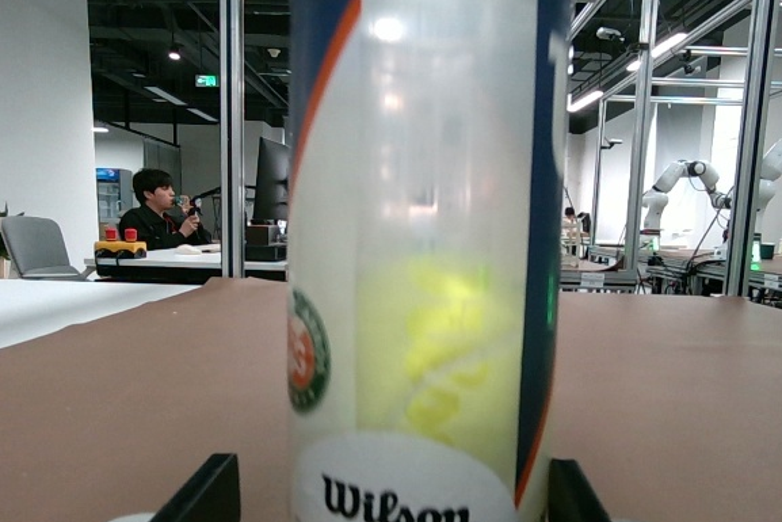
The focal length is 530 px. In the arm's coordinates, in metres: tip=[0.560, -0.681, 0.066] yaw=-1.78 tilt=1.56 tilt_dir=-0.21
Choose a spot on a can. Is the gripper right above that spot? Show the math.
Can: at (430, 58)
Going straight down, the gripper lands: below the image
Offset right in the image ≈ 0.009 m
Offset up in the image ≈ -0.050 m (measured parallel to the ground, though from here the point appears above the landing spot)
Image right, in the arm's axes = (cos(yaw), sin(yaw)) = (cos(-1.78), sin(-1.78)) = (-0.208, -0.978)
Image up, in the arm's axes = (-sin(yaw), cos(yaw)) = (0.978, -0.208)
Move = offset right × image right + offset up × image up = 0.009 × (-0.208, -0.978) + (-0.050) × (0.978, -0.208) = (-0.051, 0.002) m
New position = tip + move = (0.560, -0.681) + (-0.051, 0.002) = (0.509, -0.679) m
Length of the move = √((-0.051)² + 0.002²) = 0.051 m
Lined up (within 0.02 m)? 0.051 ≥ 0.02, so no
